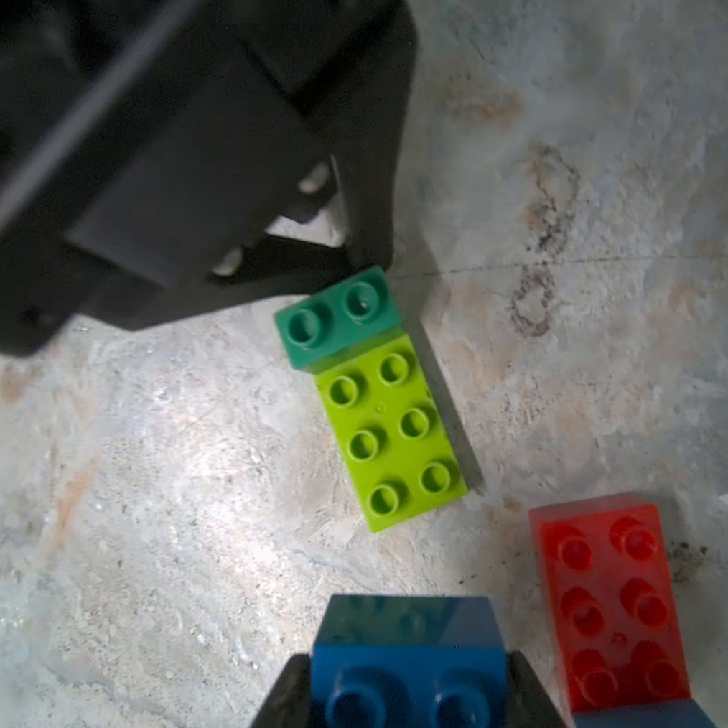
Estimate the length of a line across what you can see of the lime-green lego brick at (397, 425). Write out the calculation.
Real size: about 2.9 cm
Edges: (340, 448), (436, 411)
Apparent size = sqrt((436 - 340)^2 + (448 - 411)^2) = 103 px
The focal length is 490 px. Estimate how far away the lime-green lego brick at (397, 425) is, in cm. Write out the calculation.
Depth = focal length * real size / apparent size = 490 * 2.9 / 103 = 13.8 cm
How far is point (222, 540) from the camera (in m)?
0.155
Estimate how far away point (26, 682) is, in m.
0.162
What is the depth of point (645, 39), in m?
0.142
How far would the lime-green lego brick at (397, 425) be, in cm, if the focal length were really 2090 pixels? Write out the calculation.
Depth = focal length * real size / apparent size = 2090 * 2.9 / 103 = 58.8 cm
